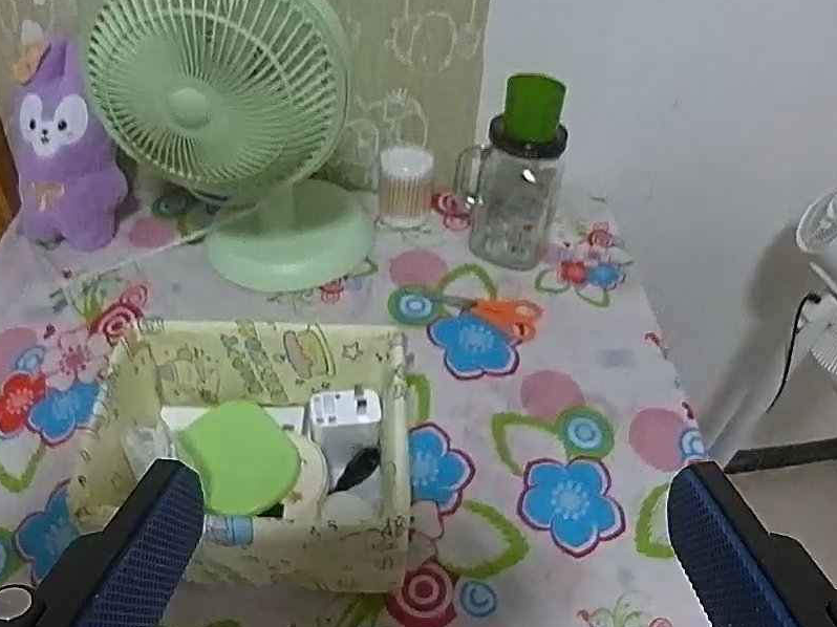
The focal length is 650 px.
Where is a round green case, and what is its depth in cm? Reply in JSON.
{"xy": [240, 457], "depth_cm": 40.5}
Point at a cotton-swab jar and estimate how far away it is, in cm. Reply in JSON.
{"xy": [405, 190], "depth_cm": 65.2}
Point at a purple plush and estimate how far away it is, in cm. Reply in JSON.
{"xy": [62, 153], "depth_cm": 56.4}
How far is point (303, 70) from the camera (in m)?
0.42
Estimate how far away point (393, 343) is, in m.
0.43
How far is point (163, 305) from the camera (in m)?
0.57
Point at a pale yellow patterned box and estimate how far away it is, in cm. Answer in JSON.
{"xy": [324, 562], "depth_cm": 34.6}
